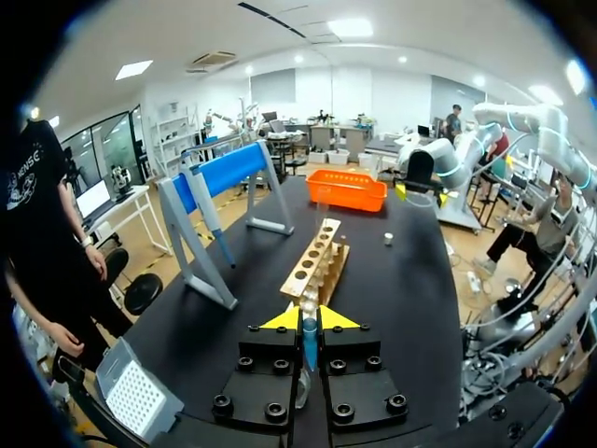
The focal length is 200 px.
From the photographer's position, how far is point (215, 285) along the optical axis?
1.105 ft

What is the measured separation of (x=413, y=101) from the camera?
366.0cm

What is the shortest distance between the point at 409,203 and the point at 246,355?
0.820 m

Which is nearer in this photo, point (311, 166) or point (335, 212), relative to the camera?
point (335, 212)

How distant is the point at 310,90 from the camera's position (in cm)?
440.2

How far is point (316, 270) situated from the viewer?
35.6 centimetres

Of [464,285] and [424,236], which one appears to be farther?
[464,285]

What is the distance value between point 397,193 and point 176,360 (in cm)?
57.4

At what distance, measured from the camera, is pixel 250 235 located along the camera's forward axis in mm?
586

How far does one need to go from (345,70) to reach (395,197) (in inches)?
199.54

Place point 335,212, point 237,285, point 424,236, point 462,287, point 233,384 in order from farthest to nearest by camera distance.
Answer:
1. point 462,287
2. point 335,212
3. point 424,236
4. point 237,285
5. point 233,384

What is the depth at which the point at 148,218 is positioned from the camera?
7.625 feet

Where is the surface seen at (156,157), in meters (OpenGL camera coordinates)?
(-3.475, 1.750, -3.306)

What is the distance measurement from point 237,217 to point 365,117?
3290 millimetres

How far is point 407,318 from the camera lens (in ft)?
1.109

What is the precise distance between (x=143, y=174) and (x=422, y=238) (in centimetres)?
599.9

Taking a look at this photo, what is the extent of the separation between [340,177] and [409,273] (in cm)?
49.5

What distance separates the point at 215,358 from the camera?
278mm

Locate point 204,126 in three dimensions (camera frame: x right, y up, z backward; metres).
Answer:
(-1.581, 1.643, -2.418)

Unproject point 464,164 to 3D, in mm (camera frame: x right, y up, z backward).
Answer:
(536, 237, -494)

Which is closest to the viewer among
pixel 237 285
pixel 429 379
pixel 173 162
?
pixel 429 379

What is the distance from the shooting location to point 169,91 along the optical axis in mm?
2784

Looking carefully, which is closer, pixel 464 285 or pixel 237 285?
pixel 237 285
